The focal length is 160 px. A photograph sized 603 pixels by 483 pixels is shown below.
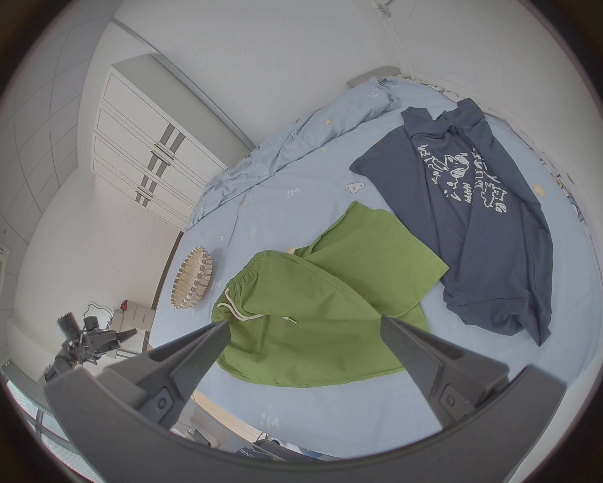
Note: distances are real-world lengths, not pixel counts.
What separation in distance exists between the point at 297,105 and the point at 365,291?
1682 millimetres

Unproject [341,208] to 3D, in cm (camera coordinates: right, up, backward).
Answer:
(10.2, 8.3, -39.4)

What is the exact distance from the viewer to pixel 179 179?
1.374 meters

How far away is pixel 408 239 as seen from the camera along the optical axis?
9.99 inches

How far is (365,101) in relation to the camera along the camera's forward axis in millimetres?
501

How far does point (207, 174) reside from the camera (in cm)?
136.5

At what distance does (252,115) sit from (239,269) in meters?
1.604

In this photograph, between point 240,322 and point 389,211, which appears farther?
point 240,322

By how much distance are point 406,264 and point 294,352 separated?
24.8cm

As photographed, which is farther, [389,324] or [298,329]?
[298,329]

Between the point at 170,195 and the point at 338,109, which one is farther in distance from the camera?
the point at 170,195

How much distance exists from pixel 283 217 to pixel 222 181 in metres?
0.734

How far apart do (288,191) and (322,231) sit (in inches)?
9.90

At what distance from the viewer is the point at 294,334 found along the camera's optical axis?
0.296 metres

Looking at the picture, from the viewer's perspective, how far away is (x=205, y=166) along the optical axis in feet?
4.226

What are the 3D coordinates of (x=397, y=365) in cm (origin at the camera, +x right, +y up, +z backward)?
(13.9, -17.8, -17.7)

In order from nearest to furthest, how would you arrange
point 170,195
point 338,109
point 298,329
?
point 298,329, point 338,109, point 170,195

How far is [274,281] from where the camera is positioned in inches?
13.32

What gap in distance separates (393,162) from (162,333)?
1.269m

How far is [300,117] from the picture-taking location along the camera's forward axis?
1346mm

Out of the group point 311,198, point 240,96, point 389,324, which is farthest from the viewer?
point 240,96

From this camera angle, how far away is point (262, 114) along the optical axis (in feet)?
4.358

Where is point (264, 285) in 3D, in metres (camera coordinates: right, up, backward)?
(-0.079, -0.097, -0.345)
